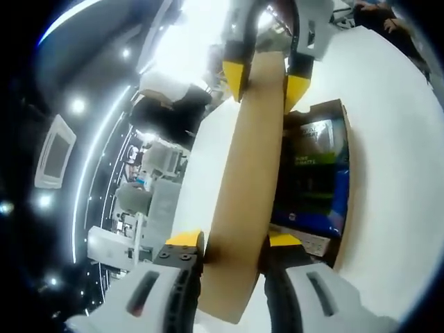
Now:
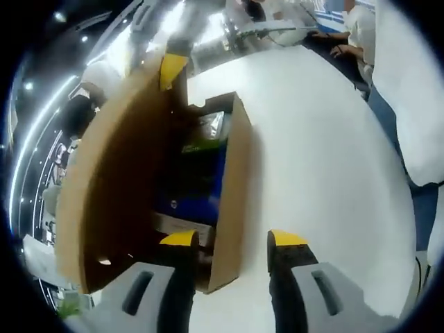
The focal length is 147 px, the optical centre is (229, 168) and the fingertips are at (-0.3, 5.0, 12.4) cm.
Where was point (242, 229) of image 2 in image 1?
[345, 239]
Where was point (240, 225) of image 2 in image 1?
[345, 236]
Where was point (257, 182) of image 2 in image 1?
[361, 192]
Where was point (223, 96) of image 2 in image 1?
[329, 103]
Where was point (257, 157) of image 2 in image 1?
[359, 164]
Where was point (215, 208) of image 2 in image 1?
[338, 225]
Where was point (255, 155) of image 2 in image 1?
[357, 161]
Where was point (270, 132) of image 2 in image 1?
[368, 134]
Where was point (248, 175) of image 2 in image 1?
[353, 185]
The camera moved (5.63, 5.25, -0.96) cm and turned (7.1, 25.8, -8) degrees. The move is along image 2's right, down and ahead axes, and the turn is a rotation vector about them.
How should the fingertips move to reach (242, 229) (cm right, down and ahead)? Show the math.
Match in image 1: (345, 239)
Lens distortion: too large to triangulate
Depth ≈ 22.3 cm
Right of the camera ≈ 2.1 cm
Down from the camera ≈ 10.0 cm
Offset = (right, down, depth) − fingertips = (2.1, 10.0, 22.3) − (-0.3, 5.0, 12.4) = (2.4, 5.0, 9.9) cm
Between the fingers? no
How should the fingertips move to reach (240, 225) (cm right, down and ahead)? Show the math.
Match in image 1: (345, 236)
Lens distortion: too large to triangulate
Depth ≈ 21.9 cm
Right of the camera ≈ 1.8 cm
Down from the camera ≈ 8.9 cm
Offset = (right, down, depth) − fingertips = (1.8, 8.9, 21.9) − (-0.3, 5.0, 12.4) = (2.1, 3.9, 9.5) cm
Between the fingers? no
